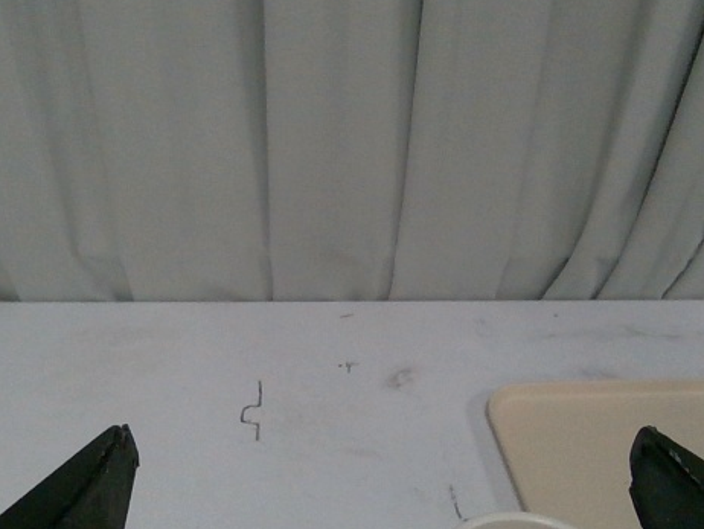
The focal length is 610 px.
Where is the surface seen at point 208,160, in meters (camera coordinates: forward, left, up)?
(0.521, 0.124, 0.088)

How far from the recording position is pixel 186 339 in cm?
55.9

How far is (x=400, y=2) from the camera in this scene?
0.466 meters

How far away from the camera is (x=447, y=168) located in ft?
1.754

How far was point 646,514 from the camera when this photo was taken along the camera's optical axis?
0.096 m

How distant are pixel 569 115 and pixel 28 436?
508mm

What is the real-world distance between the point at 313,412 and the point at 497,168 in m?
0.261

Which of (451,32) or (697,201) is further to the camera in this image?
(697,201)

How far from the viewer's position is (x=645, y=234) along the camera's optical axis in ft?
1.937

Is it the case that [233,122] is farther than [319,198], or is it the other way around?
[319,198]

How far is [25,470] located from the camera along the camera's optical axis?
0.411 meters

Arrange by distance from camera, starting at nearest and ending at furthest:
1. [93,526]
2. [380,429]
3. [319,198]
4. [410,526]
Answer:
[93,526] → [410,526] → [380,429] → [319,198]

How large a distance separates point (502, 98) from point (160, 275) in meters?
0.350

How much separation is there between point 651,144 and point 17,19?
52.4cm

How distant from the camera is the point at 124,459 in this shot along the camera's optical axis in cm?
9.2

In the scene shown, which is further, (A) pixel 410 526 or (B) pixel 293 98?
(B) pixel 293 98

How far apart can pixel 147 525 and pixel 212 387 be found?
0.142m

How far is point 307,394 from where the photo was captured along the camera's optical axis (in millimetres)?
498

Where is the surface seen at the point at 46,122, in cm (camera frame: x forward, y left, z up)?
(49.5, 25.3, 11.7)

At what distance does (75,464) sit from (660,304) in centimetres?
66.8

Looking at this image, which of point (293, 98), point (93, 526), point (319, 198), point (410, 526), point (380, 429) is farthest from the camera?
point (319, 198)

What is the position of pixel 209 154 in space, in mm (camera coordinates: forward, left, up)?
(519, 122, 93)

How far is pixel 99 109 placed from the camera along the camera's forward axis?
0.486 metres
